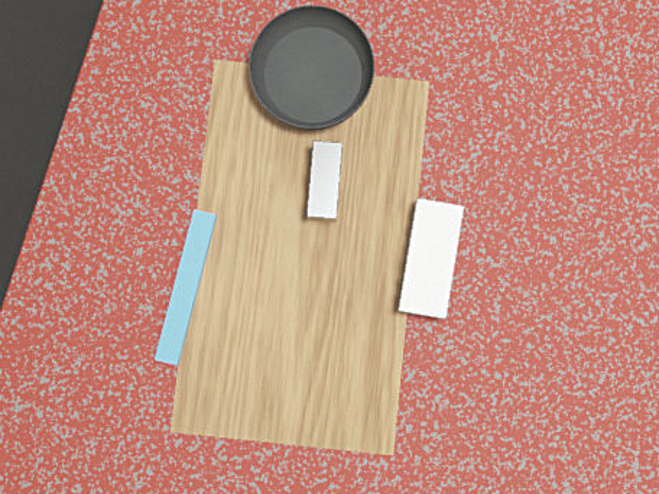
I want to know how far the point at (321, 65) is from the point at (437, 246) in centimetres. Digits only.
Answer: 21.1
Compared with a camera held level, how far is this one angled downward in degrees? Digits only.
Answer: 85
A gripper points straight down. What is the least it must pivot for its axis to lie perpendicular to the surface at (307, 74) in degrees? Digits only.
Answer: 0
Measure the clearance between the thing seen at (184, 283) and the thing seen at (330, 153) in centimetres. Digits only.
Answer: 8.7
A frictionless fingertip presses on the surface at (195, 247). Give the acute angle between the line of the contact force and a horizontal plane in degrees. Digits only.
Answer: 90
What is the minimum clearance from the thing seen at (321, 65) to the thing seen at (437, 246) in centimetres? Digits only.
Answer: 10.0
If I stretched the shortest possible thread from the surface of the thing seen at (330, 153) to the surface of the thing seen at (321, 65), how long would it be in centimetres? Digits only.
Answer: 1.2
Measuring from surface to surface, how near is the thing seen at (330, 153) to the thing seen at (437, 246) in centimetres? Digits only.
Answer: 7.1
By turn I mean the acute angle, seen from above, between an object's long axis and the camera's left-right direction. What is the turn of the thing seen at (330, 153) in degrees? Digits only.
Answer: 85
